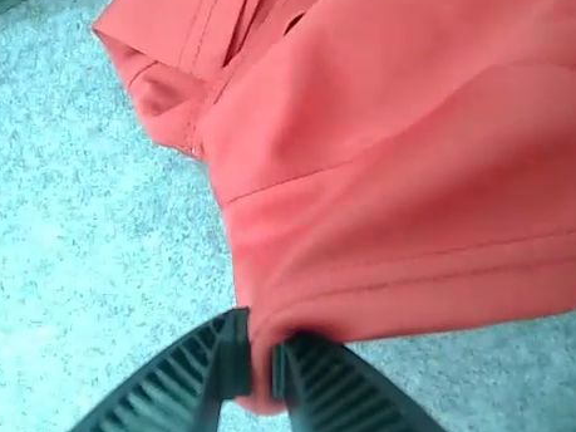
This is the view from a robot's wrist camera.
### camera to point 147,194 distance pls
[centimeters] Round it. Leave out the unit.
23

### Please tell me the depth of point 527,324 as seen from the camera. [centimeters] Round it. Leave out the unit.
19

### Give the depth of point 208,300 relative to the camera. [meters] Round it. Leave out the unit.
0.23

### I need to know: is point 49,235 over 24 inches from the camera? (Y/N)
N

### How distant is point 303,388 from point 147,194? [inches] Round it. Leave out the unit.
6

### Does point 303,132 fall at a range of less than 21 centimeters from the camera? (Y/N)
Y

